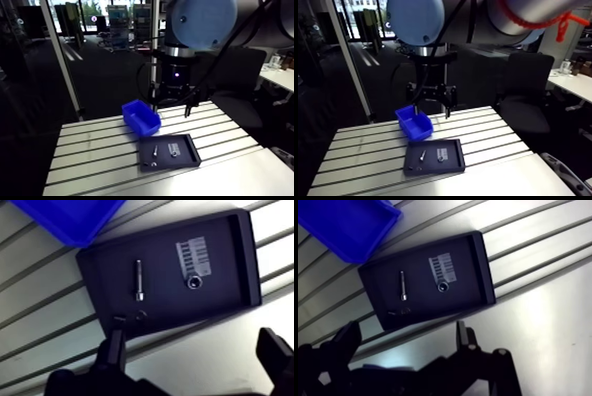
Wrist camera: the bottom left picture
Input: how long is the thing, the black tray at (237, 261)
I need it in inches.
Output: 8.3
